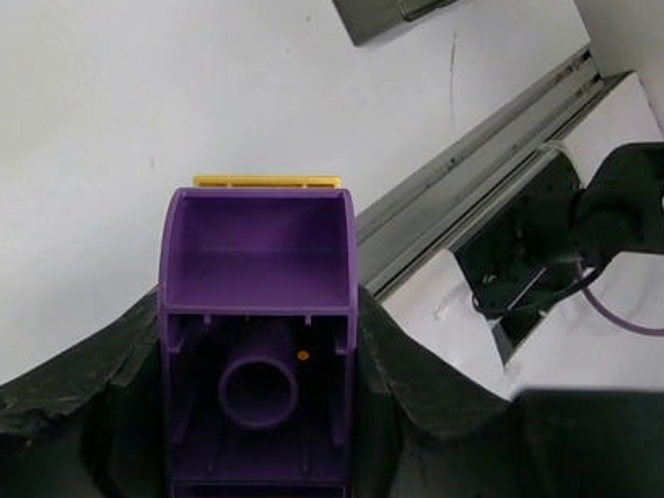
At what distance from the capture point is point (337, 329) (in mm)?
122

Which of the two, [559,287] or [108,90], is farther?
[559,287]

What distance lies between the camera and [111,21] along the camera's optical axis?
15.56 inches

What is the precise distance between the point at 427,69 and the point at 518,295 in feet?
0.711

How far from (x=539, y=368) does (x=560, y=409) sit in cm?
61.4

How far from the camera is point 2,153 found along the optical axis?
0.349 metres

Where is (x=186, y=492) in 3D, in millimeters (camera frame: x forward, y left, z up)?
(114, 26, -43)

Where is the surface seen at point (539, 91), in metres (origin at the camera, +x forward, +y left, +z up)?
(0.678, -0.218, 0.166)

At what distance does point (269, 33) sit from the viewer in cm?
46.7

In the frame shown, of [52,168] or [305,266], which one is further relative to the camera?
[52,168]

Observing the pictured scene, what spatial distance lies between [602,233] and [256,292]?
445 millimetres

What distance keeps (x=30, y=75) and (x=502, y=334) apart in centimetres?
43.6

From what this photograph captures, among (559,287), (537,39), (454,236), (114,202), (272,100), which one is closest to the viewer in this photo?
(114,202)

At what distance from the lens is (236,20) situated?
452 millimetres

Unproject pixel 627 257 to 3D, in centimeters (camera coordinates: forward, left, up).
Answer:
(71.8, -32.2, -0.9)

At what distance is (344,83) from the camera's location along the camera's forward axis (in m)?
0.506

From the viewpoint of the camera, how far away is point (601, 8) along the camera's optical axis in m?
0.748

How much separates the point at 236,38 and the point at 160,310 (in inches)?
15.01

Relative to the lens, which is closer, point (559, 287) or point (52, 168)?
point (52, 168)

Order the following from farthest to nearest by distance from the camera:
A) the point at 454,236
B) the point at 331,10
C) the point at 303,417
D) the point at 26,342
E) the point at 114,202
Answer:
the point at 454,236, the point at 331,10, the point at 114,202, the point at 26,342, the point at 303,417

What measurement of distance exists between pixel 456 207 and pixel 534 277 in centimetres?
9.5

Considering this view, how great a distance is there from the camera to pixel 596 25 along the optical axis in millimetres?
763

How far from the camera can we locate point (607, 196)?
19.52 inches
